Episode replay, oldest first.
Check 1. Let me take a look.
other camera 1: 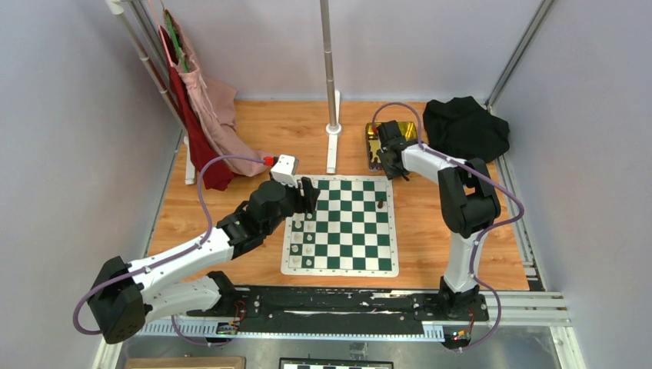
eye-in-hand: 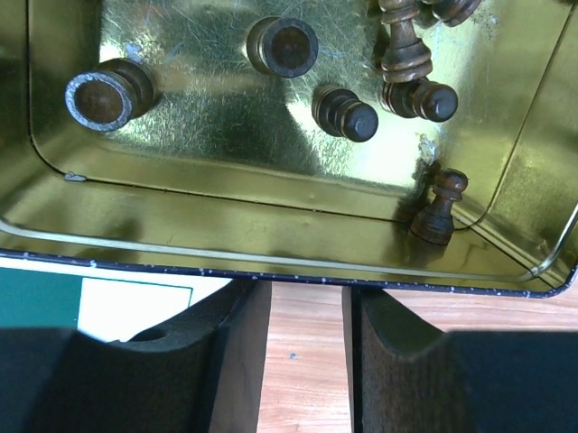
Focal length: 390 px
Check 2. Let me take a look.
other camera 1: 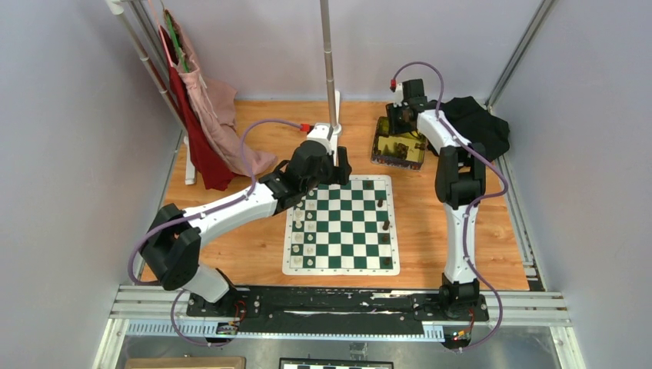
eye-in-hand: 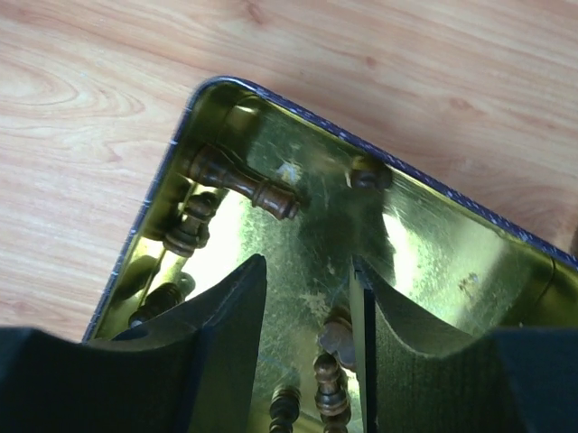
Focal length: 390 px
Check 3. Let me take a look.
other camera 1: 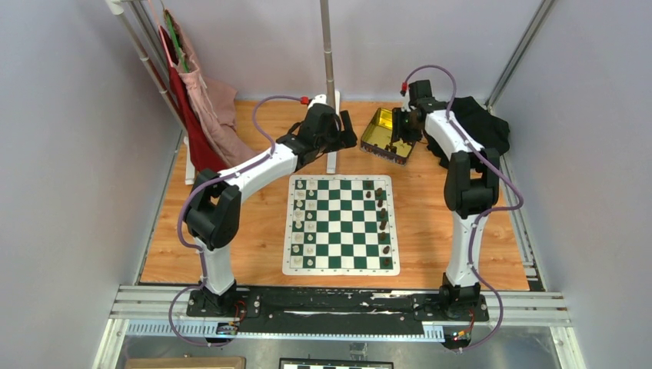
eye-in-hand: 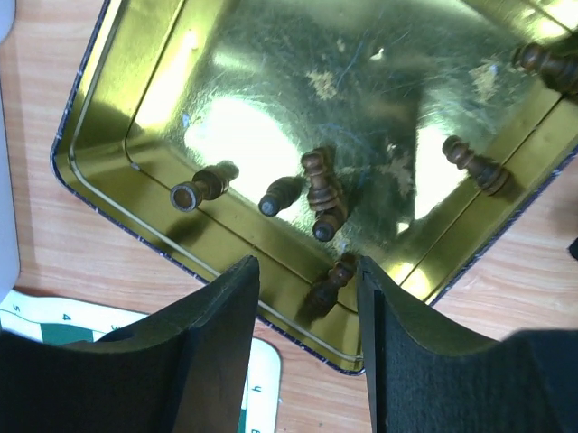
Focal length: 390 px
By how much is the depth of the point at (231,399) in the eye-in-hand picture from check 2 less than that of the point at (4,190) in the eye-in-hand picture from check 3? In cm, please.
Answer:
15.6 centimeters
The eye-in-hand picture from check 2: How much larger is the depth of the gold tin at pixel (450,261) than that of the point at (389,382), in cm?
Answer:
11.5 centimeters
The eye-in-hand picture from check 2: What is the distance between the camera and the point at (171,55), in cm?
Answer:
18.0 centimeters
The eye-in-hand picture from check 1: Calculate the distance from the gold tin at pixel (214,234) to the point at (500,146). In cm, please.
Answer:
12.0 centimeters
